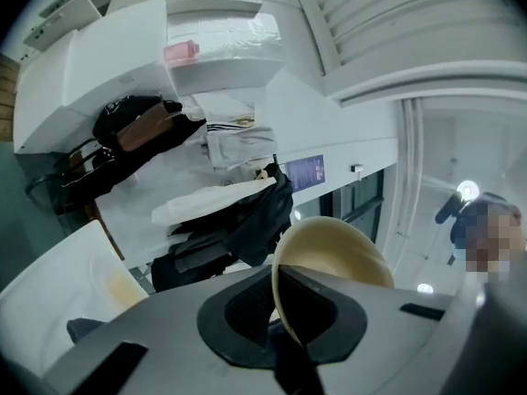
- From this photo, how wide is the cloth at pixel (229, 149)?
[A] 17.8 cm
[B] 45.2 cm
[C] 28.3 cm
- A
- which is nearer, the tan bowl or the cloth at pixel (229, 149)
[A] the cloth
[B] the tan bowl
- B
